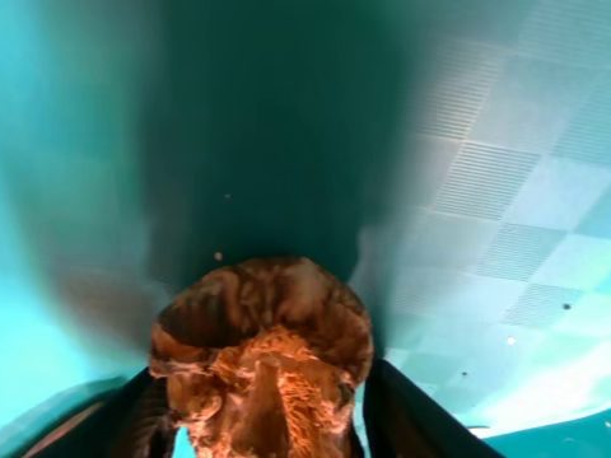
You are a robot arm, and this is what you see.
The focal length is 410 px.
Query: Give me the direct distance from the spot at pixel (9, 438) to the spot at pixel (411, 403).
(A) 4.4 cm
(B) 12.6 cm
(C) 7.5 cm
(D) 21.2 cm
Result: B
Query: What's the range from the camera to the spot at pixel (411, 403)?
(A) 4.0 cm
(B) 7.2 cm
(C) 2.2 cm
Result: B
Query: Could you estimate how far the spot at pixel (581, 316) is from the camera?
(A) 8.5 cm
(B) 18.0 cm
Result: A
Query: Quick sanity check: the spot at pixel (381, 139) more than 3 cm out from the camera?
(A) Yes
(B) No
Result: A
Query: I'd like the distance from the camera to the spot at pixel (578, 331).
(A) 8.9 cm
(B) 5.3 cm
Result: A
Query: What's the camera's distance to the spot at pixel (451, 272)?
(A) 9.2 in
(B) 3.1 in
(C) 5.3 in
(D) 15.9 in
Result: B
